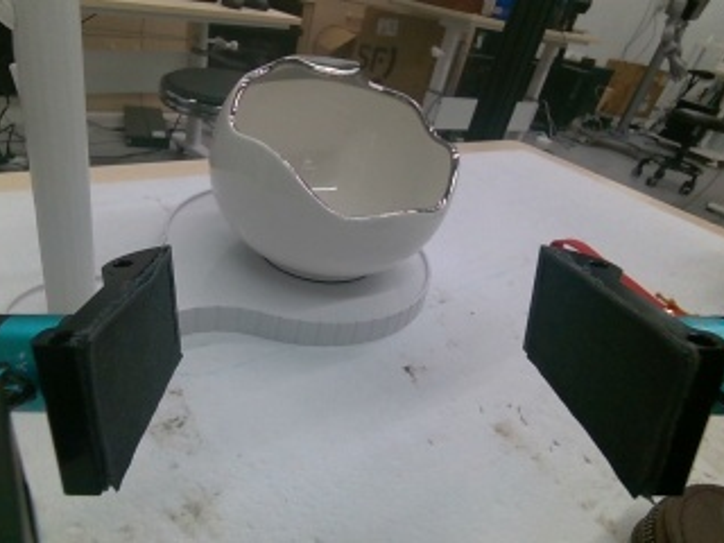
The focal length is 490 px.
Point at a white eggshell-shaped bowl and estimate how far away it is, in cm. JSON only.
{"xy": [335, 179], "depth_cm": 32.6}
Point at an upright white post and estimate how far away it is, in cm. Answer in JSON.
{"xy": [55, 145], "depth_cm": 17.5}
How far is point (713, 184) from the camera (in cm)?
311.6
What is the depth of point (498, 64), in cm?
135.5
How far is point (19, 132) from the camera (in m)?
1.827
